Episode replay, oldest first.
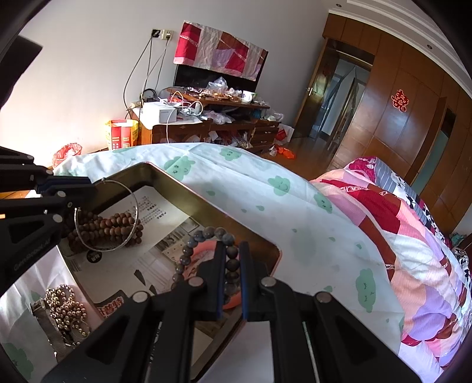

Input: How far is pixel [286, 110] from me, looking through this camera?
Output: 2.424 meters.
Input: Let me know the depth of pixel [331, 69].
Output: 2.350 meters.
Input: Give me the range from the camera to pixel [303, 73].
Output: 2.068 meters.
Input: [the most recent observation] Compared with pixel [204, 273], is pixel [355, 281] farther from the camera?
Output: Yep.
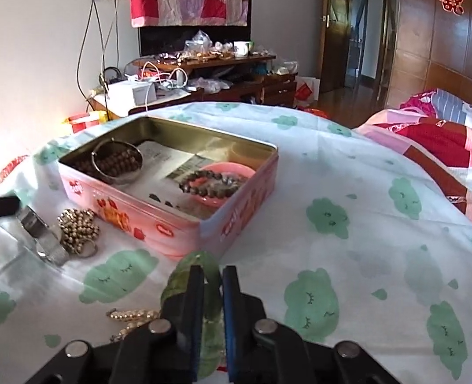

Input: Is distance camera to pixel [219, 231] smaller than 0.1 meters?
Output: Nope.
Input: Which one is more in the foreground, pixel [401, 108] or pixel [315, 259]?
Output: Pixel [315, 259].
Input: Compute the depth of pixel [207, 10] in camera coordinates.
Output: 1.437 meters.
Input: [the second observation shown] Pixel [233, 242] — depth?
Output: 0.229 meters.
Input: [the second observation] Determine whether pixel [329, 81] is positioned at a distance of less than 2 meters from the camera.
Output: Nope.
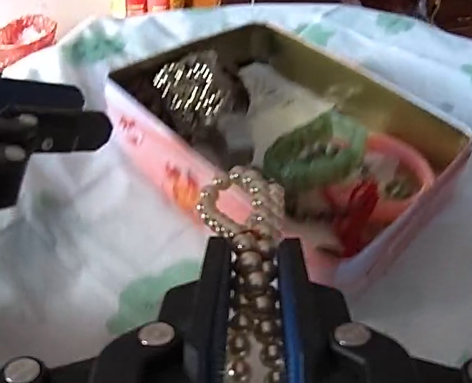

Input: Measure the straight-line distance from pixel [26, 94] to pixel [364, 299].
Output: 0.190 meters.
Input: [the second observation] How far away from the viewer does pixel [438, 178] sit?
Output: 0.422 meters.
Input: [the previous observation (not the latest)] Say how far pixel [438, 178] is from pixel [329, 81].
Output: 3.204 meters.
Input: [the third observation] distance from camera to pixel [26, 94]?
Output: 0.173 meters.
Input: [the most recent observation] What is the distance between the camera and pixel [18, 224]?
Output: 0.226 meters.
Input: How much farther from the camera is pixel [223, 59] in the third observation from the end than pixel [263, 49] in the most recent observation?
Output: 0.802 meters.
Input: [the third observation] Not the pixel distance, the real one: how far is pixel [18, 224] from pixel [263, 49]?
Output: 0.239 meters.
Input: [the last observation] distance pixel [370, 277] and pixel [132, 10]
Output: 1.301 meters.
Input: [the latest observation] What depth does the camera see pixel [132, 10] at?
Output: 1.282 meters.
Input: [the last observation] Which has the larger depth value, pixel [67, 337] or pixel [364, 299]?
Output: Pixel [364, 299].
